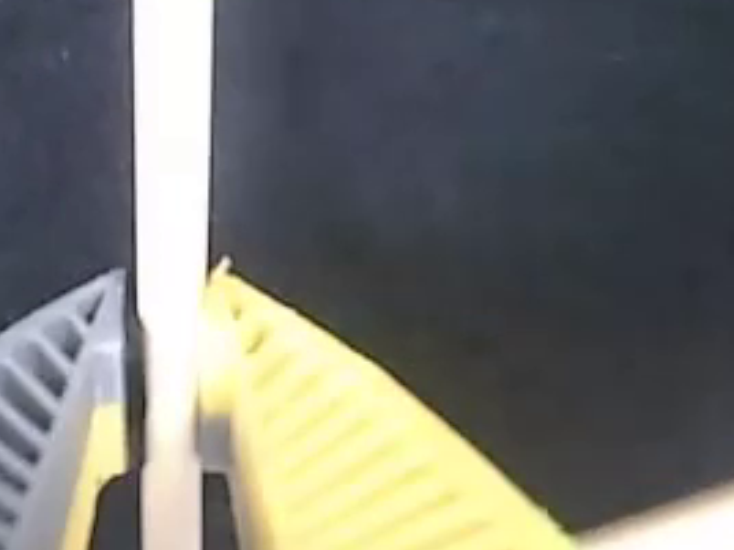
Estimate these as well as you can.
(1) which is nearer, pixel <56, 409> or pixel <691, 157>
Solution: pixel <56, 409>
